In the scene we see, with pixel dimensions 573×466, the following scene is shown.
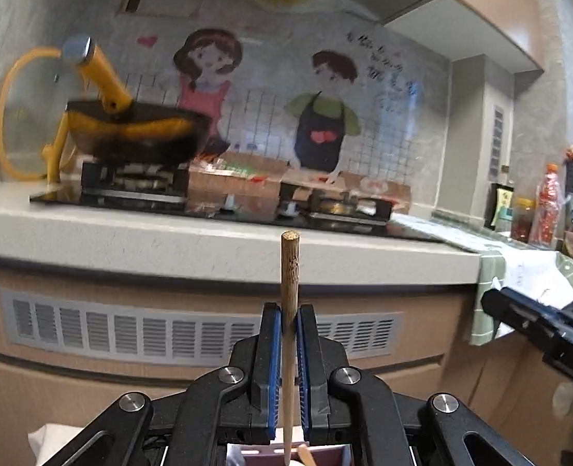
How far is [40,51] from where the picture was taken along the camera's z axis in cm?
43.7

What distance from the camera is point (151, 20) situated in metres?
0.72

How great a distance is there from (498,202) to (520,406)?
68.6 cm

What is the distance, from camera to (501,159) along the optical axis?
39.15 inches

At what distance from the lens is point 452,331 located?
0.54m

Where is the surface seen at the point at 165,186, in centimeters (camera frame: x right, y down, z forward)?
(-22.1, -8.4, 54.8)

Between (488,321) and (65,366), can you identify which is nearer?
(65,366)

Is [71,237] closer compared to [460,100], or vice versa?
[71,237]

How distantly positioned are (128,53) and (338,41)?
66.0 centimetres

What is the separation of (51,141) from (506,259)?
3.421 ft

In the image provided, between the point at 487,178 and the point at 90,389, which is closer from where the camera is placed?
the point at 90,389

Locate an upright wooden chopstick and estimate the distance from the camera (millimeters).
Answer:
(289, 282), 125 millimeters

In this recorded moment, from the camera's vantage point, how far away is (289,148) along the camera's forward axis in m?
0.94

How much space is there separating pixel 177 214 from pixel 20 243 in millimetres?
205

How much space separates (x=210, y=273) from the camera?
0.34 metres

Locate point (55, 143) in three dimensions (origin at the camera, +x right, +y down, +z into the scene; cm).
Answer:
(-50.3, -19.4, 54.1)

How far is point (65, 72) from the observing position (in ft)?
1.78

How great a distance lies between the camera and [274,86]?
0.88 meters
